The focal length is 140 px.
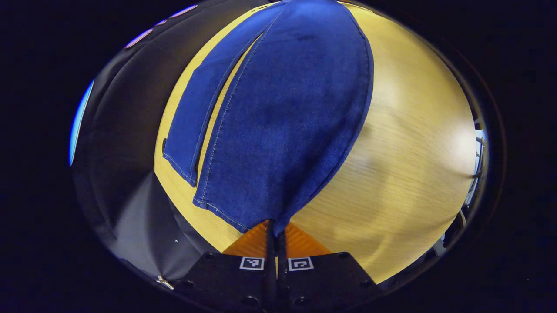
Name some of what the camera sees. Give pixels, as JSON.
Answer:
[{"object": "pale yellow wooden table", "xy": [413, 143]}]

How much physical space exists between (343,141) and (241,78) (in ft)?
0.552

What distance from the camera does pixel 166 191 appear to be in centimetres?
30.6

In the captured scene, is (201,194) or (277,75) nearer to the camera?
(277,75)

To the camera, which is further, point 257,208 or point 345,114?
point 257,208

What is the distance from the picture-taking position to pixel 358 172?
106mm

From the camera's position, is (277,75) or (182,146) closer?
(277,75)

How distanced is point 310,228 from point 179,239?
53.9cm

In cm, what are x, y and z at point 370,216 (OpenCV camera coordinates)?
(8.5, 6.0, 9.7)

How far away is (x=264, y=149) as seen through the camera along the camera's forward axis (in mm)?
145

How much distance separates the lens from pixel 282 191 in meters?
0.135

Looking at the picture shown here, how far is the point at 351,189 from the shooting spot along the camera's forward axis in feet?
0.355

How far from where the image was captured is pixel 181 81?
0.303 metres

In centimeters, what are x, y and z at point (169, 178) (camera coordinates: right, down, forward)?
(-28.3, 5.8, 28.3)

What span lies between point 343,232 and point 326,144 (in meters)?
0.099

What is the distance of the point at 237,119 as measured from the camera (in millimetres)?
163

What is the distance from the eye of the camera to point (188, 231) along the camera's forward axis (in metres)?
0.371

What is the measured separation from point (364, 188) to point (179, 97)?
0.457 metres
